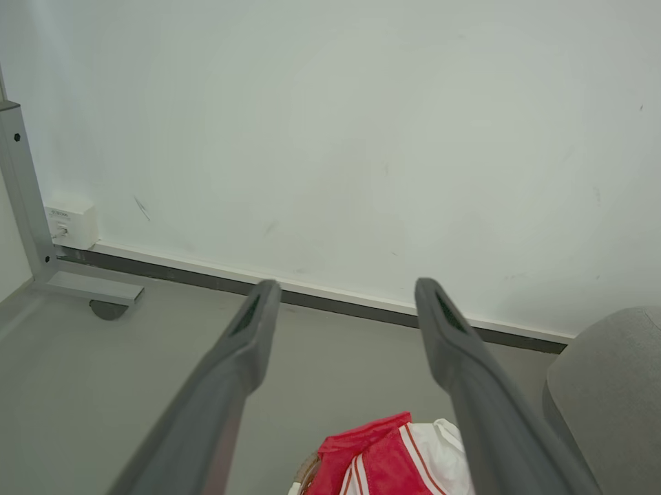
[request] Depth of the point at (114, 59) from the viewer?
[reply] Approx. 579 millimetres.
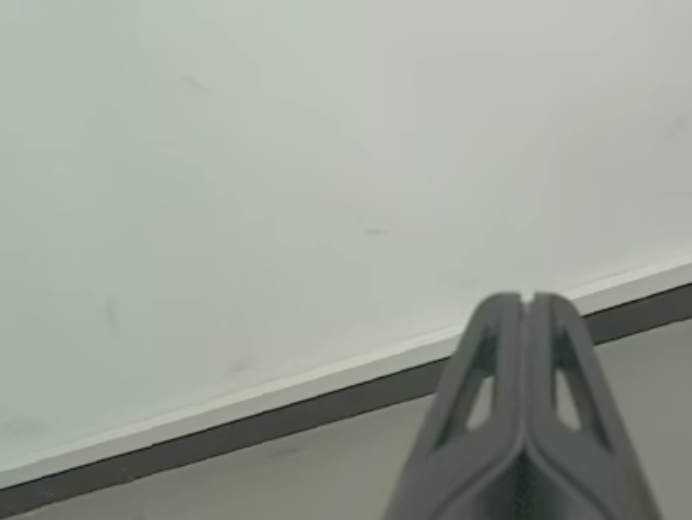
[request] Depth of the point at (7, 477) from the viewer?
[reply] Approx. 1005 millimetres.
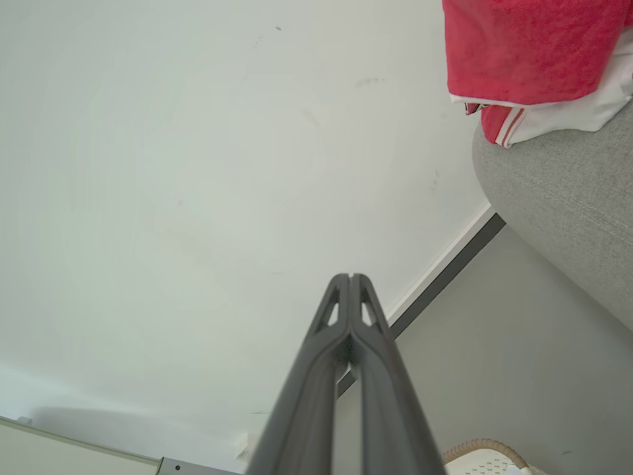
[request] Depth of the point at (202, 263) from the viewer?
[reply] Approx. 725 millimetres.
